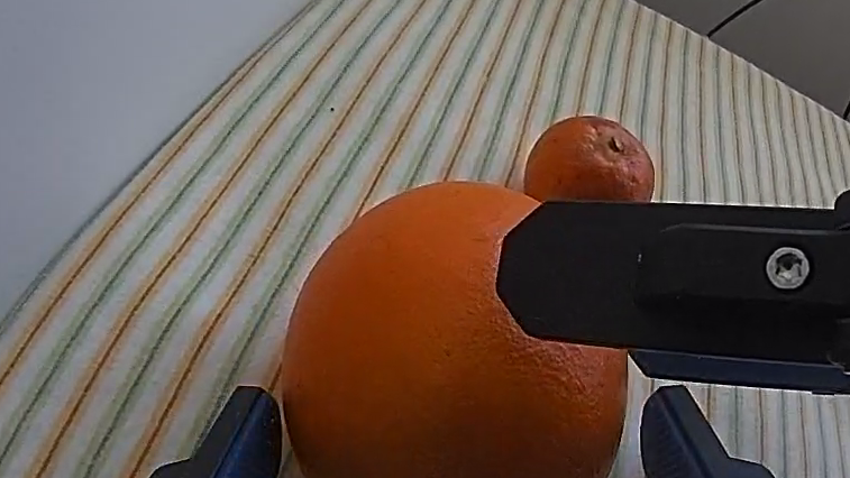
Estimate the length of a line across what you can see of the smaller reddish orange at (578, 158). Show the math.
Physical size ≈ 3.7 cm
Edges: (526, 159), (651, 158)
Size in pixels = sqrt((651 - 526)^2 + (159 - 158)^2) = 125 px
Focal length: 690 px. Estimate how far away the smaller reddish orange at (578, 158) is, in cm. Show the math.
Depth = focal length * physical size / size in pixels = 690 * 3.7 / 125 = 20.4 cm
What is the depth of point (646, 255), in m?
0.08
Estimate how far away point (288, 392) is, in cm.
10.8
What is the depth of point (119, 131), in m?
0.15
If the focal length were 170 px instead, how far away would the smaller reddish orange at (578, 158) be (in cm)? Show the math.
Depth = focal length * physical size / size in pixels = 170 * 3.7 / 125 = 5.0 cm
